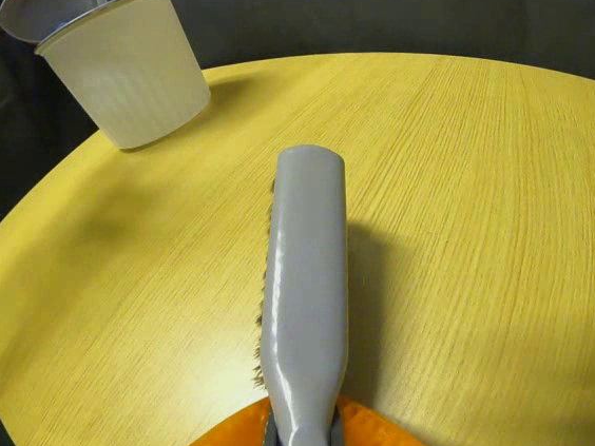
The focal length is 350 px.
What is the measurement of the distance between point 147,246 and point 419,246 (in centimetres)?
17.6

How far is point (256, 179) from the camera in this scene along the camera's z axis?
23.7cm

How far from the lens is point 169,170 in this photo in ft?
0.928

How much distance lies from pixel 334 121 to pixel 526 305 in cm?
21.0

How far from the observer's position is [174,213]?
23.6 centimetres

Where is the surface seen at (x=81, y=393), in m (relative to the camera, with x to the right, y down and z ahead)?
(-0.133, 0.113, 0.148)

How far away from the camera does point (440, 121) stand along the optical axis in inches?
9.26

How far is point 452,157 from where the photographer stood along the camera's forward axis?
0.669 ft

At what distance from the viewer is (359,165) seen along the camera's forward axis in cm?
22.0

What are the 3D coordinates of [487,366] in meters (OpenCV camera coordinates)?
(0.080, 0.066, 0.113)

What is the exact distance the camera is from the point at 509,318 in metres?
0.124

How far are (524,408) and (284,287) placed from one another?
0.115m

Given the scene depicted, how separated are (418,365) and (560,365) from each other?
2.67 inches

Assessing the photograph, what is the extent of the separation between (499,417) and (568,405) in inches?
1.36

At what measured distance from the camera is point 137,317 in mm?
178

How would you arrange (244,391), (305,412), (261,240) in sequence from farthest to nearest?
(261,240), (244,391), (305,412)

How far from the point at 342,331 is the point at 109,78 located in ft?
1.031

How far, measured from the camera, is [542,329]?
115 millimetres

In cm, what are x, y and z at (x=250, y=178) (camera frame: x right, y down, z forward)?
(-3.4, -3.6, 24.0)

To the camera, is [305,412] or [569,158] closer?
[305,412]

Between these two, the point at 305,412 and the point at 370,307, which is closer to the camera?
the point at 305,412

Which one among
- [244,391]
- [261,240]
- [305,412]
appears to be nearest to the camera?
[305,412]

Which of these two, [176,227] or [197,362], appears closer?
[197,362]
